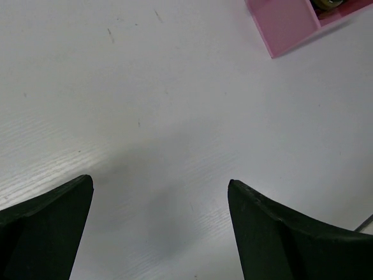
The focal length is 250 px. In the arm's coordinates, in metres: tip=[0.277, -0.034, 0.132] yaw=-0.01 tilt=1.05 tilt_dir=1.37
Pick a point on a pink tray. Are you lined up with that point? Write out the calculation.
Pink tray: pixel (283, 22)
Going straight down, the gripper lands at: (127, 186)
Error right in the image ~ 0.182 m
Error up in the image ~ 0.204 m
Image right, in the arm's axes = (cos(yaw), sin(yaw)) = (cos(-0.01), sin(-0.01)) = (1.000, -0.010)
Image up, in the arm's axes = (-sin(yaw), cos(yaw)) = (0.010, 1.000)
Move = error right * image right + error up * image up = 0.182 * (1.000, -0.010) + 0.204 * (0.010, 1.000) = (0.184, 0.202) m
Goal = tip + move = (0.277, -0.034) + (0.184, 0.202) = (0.461, 0.168) m
Length of the move = sqrt(0.184**2 + 0.202**2) = 0.273 m
Lined up (within 0.02 m)? 0.273 >= 0.02, so no
